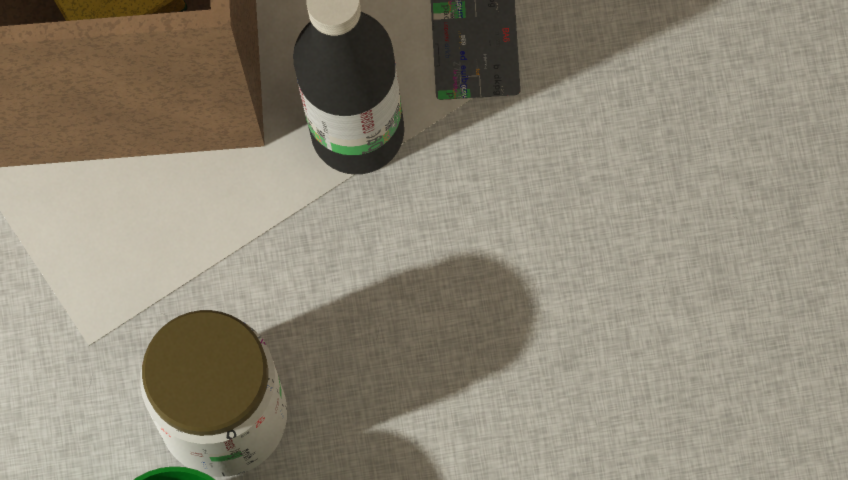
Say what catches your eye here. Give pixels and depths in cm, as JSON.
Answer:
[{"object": "jar", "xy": [213, 393], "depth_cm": 190.8}]

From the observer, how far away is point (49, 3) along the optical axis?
210.2 cm

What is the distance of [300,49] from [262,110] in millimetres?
159

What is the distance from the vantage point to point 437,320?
203.5 cm

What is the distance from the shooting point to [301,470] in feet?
6.598

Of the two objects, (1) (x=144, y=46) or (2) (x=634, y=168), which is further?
(2) (x=634, y=168)

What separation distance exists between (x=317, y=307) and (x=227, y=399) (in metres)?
0.152

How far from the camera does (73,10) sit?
2.029 m

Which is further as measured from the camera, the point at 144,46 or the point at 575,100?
the point at 575,100

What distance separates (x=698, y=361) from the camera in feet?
6.629

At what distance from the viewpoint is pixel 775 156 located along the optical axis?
2057mm

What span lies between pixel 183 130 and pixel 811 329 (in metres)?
0.410

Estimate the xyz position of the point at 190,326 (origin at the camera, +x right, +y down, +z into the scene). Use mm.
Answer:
(-138, 51, 1920)

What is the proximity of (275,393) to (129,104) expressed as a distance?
0.653 feet

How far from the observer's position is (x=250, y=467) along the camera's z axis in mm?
2001

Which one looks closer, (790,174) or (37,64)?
(37,64)

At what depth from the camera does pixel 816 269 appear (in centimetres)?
203.4

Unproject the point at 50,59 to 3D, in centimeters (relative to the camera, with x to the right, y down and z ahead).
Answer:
(-21.7, -10.5, 189.3)
